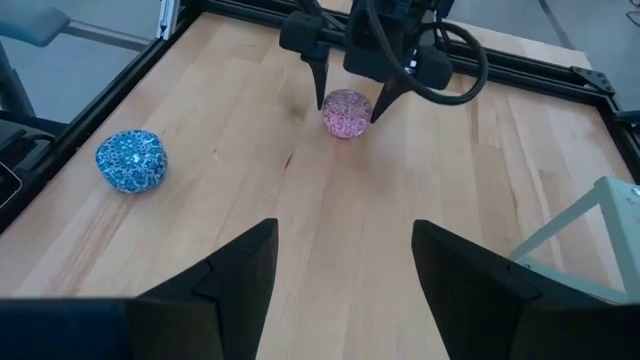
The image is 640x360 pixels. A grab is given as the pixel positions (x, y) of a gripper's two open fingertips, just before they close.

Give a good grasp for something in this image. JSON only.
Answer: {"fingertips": [[94, 184], [176, 153]]}

